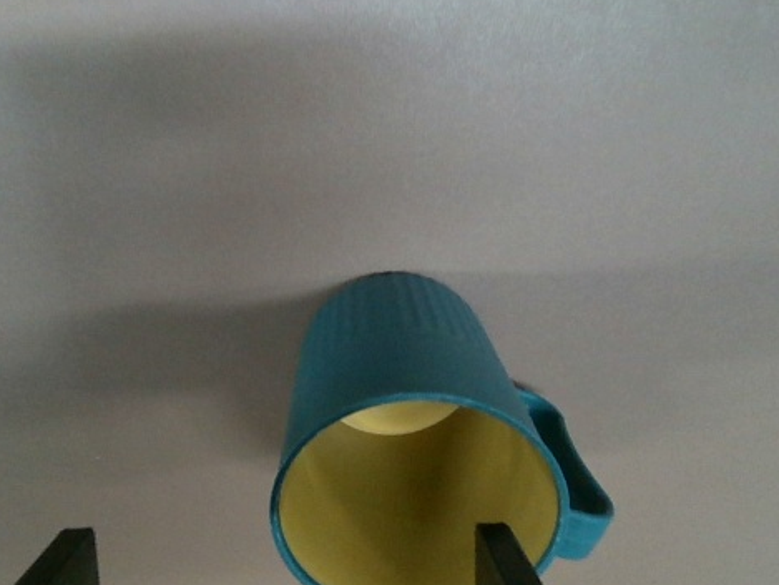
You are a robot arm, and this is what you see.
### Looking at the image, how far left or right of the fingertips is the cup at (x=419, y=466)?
4.7 cm right to line up with the cup at (x=419, y=466).

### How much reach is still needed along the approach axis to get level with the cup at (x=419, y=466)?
9.6 cm more.

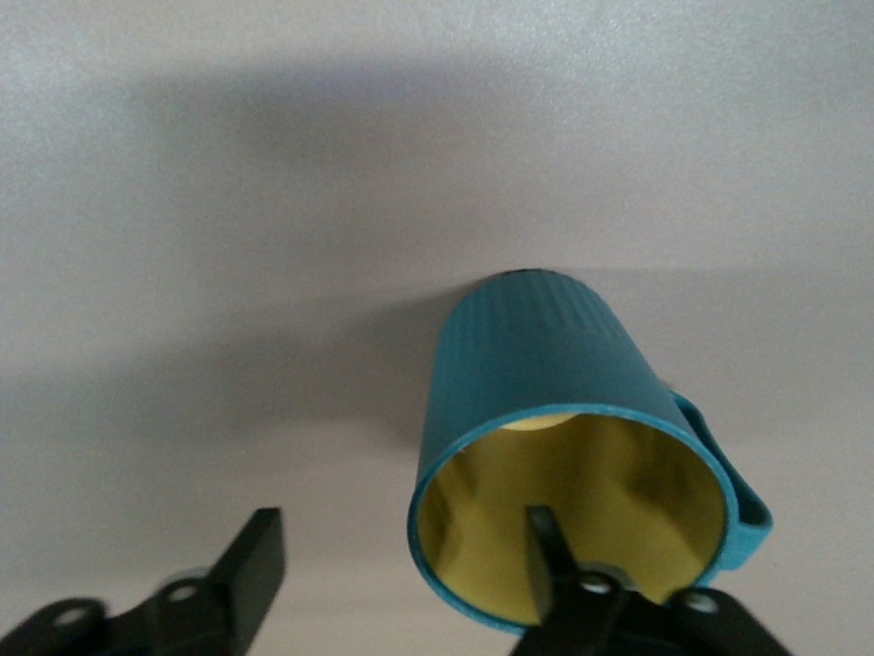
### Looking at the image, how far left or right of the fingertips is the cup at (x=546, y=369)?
3.8 cm right to line up with the cup at (x=546, y=369).

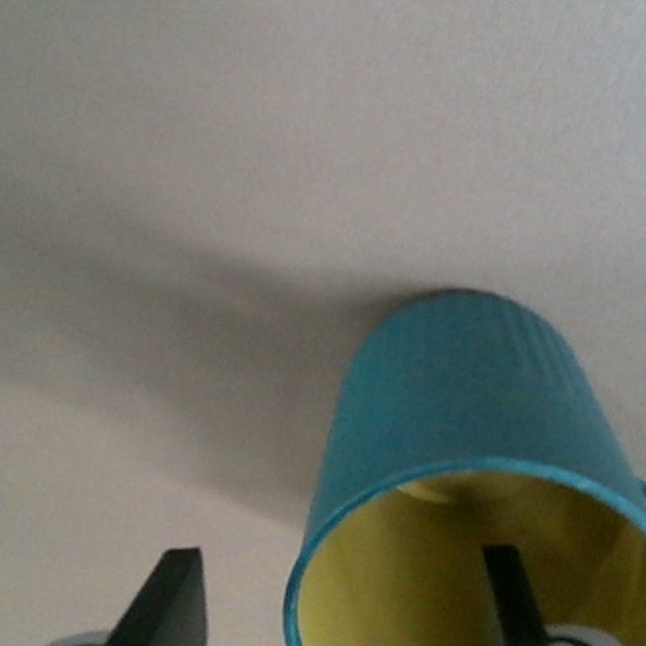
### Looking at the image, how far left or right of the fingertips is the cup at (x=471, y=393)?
2.8 cm right to line up with the cup at (x=471, y=393).

